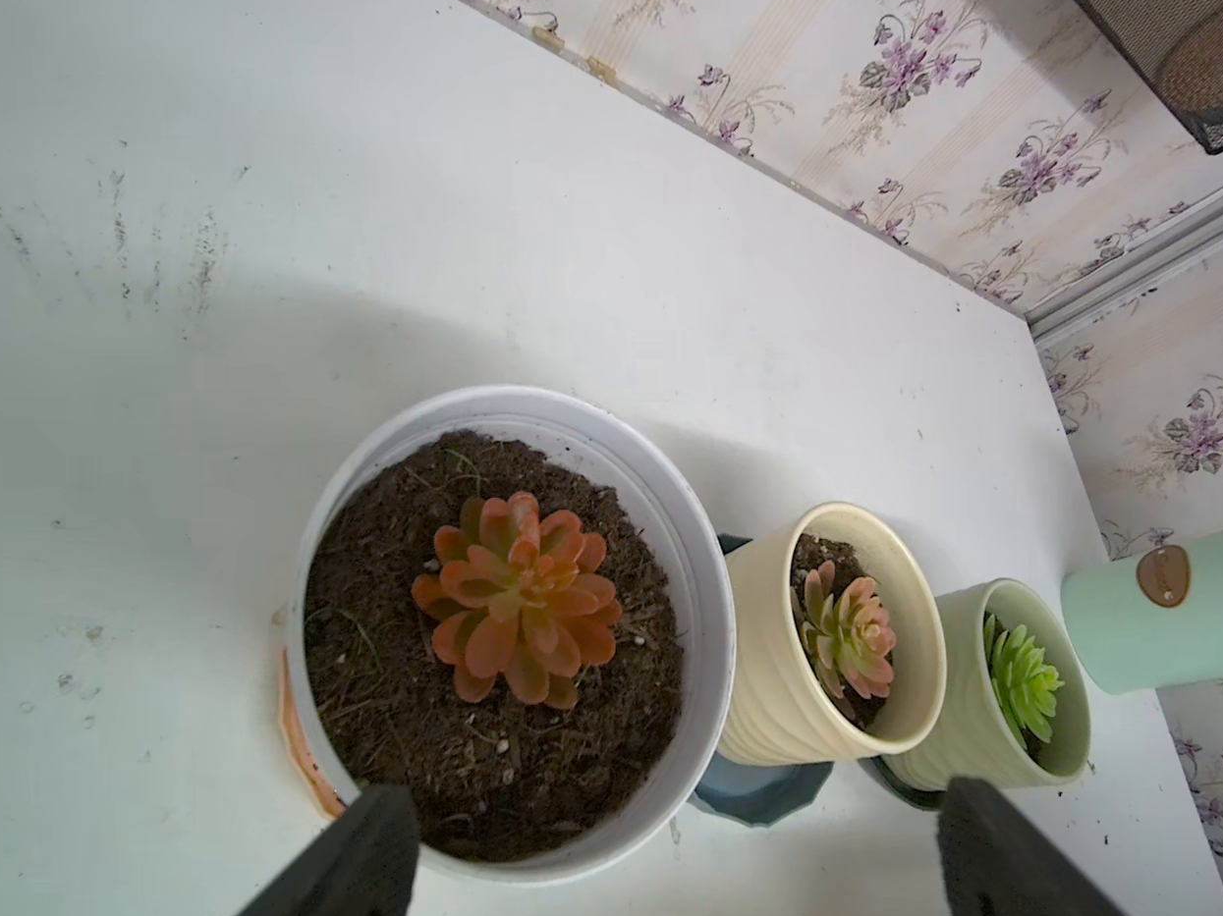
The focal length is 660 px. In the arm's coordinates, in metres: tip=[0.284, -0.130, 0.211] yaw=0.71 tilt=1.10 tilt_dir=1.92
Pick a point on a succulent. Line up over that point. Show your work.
Succulent: pixel (521, 605)
Going straight down, the gripper lands at: (444, 827)
Gap right in the image ≈ 0.006 m
Gap up in the image ≈ 0.052 m
Image right, in the arm's axes = (cos(yaw), sin(yaw)) = (cos(0.71), sin(0.71)) = (0.758, 0.652)
Image up, in the arm's axes = (-sin(yaw), cos(yaw)) = (-0.652, 0.758)
Move = gap right × image right + gap up × image up = 0.006 × (0.758, 0.652) + 0.052 × (-0.652, 0.758) = (-0.029, 0.043) m
Goal = tip + move = (0.284, -0.130) + (-0.029, 0.043) = (0.255, -0.087) m
Distance to move = √((-0.029)² + 0.043²) = 0.052 m
Already lined up (within 0.02 m)? 0.052 ≥ 0.02, so no
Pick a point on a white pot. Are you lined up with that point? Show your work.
White pot: pixel (783, 720)
Going straight down, the gripper lands at: (444, 827)
Gap right in the image ≈ 0.141 m
Gap up in the image ≈ 0.038 m
Image right, in the arm's axes = (cos(yaw), sin(yaw)) = (cos(0.71), sin(0.71)) = (0.758, 0.652)
Image up, in the arm's axes = (-sin(yaw), cos(yaw)) = (-0.652, 0.758)
Move = gap right × image right + gap up × image up = 0.141 × (0.758, 0.652) + 0.038 × (-0.652, 0.758) = (0.082, 0.121) m
Goal = tip + move = (0.284, -0.130) + (0.082, 0.121) = (0.366, -0.009) m
Distance to move = √(0.082² + 0.121²) = 0.146 m
Lined up (within 0.02 m)? 0.146 ≥ 0.02, so no
